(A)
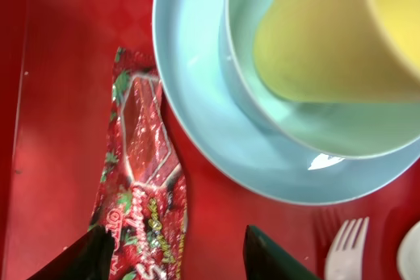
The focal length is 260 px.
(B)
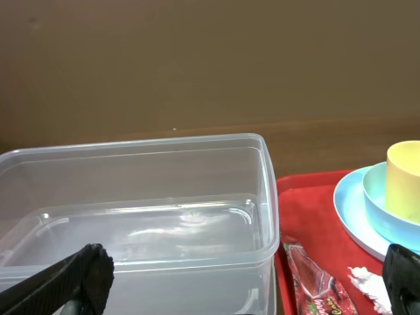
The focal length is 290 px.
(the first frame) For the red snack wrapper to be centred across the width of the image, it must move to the right.
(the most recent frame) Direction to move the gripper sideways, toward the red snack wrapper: right.
